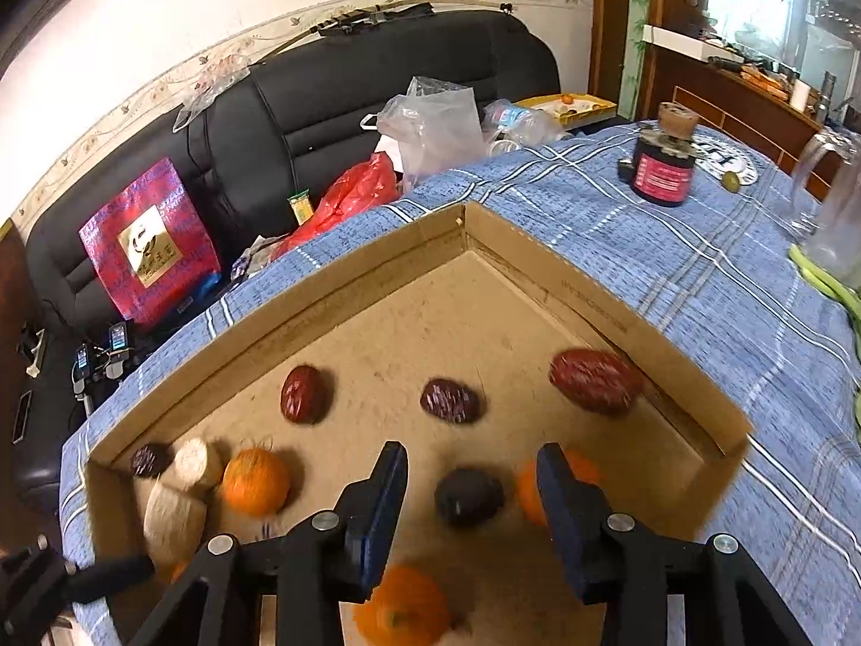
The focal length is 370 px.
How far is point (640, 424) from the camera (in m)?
0.163
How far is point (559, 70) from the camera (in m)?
1.010
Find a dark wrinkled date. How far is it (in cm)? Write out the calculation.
Location: (450, 401)
Edge pixels: (422, 390), (480, 412)
Size in pixels = sqrt((480 - 422)^2 + (412 - 390)^2) = 62 px
True size ≈ 2.8 cm
Depth = focal length * true size / size in pixels = 370 * 2.8 / 62 = 16.7 cm
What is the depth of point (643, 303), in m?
0.196
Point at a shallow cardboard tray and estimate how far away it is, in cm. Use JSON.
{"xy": [460, 296], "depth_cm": 21.4}
